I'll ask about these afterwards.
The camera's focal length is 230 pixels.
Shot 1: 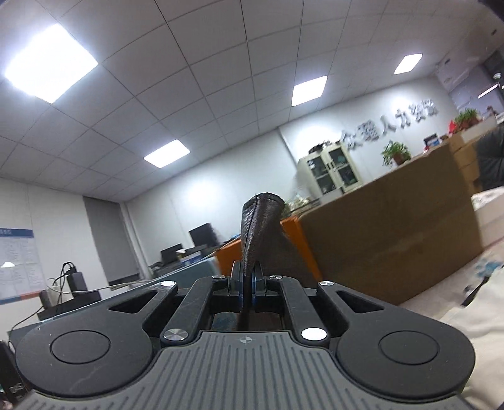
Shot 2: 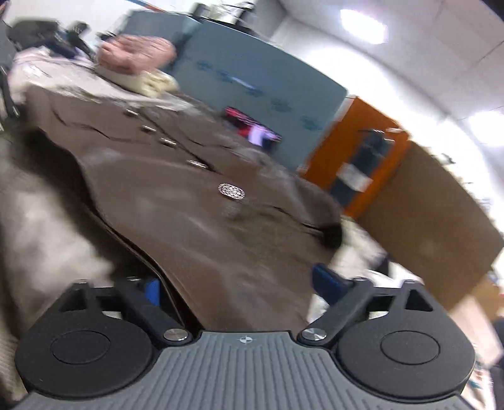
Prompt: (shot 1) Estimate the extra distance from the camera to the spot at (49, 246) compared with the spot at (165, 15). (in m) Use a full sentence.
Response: The spot at (49, 246) is more remote from the camera than the spot at (165, 15) by 0.92 m.

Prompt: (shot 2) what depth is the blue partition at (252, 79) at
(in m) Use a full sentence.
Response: The picture puts the blue partition at (252, 79) at a depth of 0.55 m.

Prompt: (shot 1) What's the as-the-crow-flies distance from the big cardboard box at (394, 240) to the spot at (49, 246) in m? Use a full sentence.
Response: A straight line from the big cardboard box at (394, 240) to the spot at (49, 246) would be 3.20 m long.

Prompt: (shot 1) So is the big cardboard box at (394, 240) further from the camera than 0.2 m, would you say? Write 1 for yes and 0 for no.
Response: 1

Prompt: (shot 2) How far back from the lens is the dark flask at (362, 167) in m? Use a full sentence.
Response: The camera is separated from the dark flask at (362, 167) by 0.48 m.

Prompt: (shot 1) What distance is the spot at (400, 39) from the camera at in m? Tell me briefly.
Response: The spot at (400, 39) is at a depth of 2.13 m.

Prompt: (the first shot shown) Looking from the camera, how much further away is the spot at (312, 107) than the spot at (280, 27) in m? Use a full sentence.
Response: With the spot at (280, 27) set to zero depth, the spot at (312, 107) sits at 2.03 m.

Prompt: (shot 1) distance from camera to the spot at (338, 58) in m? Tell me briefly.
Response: The camera depth at the spot at (338, 58) is 2.46 m.

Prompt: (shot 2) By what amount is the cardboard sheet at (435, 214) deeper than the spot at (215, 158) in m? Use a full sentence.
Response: Measured from the camera, the cardboard sheet at (435, 214) sits behind the spot at (215, 158) by 0.10 m.

